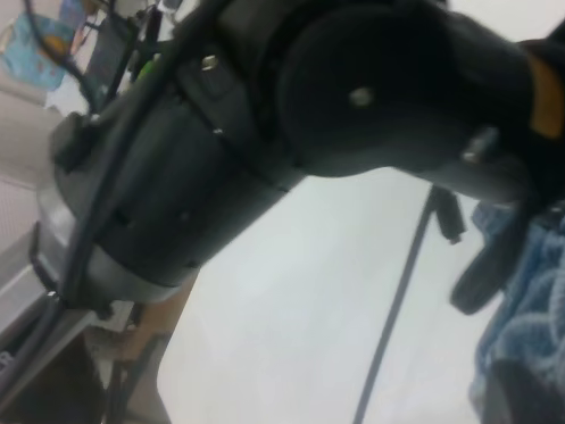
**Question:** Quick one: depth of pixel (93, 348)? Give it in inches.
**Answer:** 128.9 in or so.

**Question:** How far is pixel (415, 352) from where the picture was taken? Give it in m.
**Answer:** I'd estimate 0.480 m.

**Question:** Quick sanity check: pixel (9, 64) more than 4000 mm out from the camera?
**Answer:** no

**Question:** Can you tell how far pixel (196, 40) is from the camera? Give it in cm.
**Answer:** 20.0 cm or so.

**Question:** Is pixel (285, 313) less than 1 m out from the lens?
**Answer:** yes

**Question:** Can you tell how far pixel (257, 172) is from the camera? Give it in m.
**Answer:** Looks like 0.210 m.

